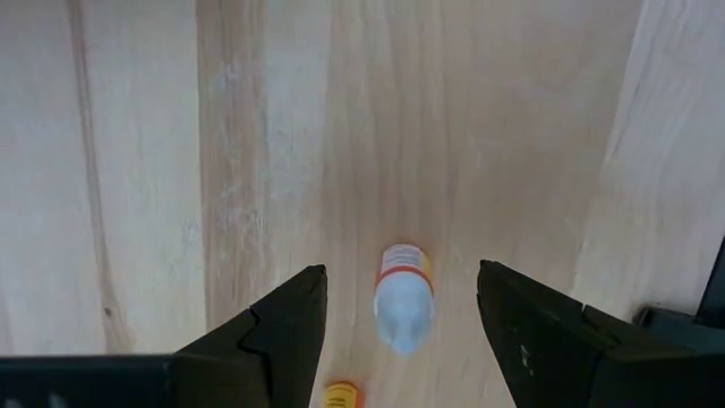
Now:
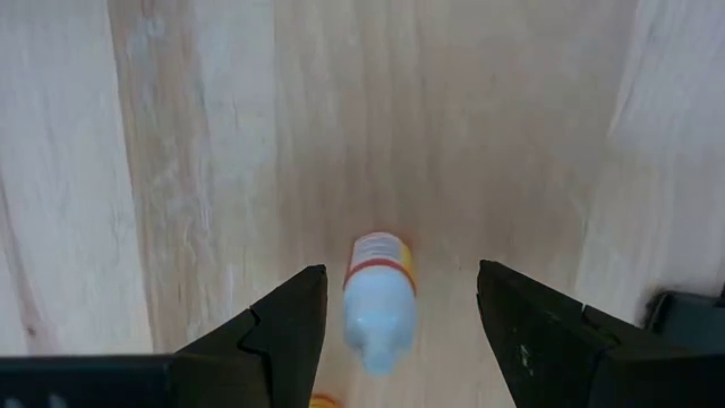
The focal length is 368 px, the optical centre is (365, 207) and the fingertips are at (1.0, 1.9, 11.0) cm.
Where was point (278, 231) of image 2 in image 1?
[319, 239]
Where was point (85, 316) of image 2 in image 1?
[152, 302]
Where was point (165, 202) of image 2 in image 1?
[228, 211]
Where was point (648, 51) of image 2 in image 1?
[635, 108]
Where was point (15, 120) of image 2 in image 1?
[114, 141]
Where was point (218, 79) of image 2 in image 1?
[280, 114]
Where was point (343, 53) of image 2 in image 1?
[381, 94]
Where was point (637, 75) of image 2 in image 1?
[624, 126]
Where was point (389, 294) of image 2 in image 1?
[411, 292]
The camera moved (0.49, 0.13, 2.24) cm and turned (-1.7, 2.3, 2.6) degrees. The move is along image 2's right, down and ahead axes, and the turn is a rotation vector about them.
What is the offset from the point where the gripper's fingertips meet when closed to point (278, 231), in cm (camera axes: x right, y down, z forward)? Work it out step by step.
In image 1: (319, 239)
Lens distortion: small
Corrected for the turn = (319, 239) rotated by (1.7, -2.3, -2.6) degrees = (305, 231)
Shift in x = 305 - 278 = 27 px
Pixels from centre = 305 - 365 = -60 px
Depth = (focal length * move right - pixels from centre * move ahead) / shift = (368 * 0.49 - (-60) * 2.24) / 27 = (180.32 - (-134.4)) / 27 = 314.72 / 27 = 11.7 cm
Right of the camera = (x - centre x) * depth / focal length = (278 - 365) * 11.7 / 368 = -2.8 cm
Down from the camera = (y - centre y) * depth / focal length = (231 - 207) * 11.7 / 368 = 0.8 cm
Offset = (right, down, depth) - fingertips = (-2.8, 0.8, 11.7) - (1.0, 1.9, 11.0) = (-3.8, -1.1, 0.7) cm
If I closed now, would that point be between the fingertips? maybe
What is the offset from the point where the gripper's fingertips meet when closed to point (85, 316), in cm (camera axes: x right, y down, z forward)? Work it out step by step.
In image 1: (152, 302)
Lens distortion: small
Corrected for the turn = (152, 302) rotated by (1.7, -2.3, -2.6) degrees = (138, 303)
Shift in x = 138 - 85 = 53 px
Pixels from centre = 138 - 365 = -227 px
Depth = (focal length * move right - pixels from centre * move ahead) / shift = (368 * 0.49 - (-227) * 2.24) / 53 = (180.32 - (-508.48)) / 53 = 688.8 / 53 = 13.0 cm
Right of the camera = (x - centre x) * depth / focal length = (85 - 365) * 13.0 / 368 = -9.9 cm
Down from the camera = (y - centre y) * depth / focal length = (316 - 207) * 13.0 / 368 = 3.9 cm
Offset = (right, down, depth) - fingertips = (-9.9, 3.9, 13.0) - (1.0, 1.9, 11.0) = (-10.9, 2.0, 2.0) cm
If I closed now, would that point be between the fingertips? no
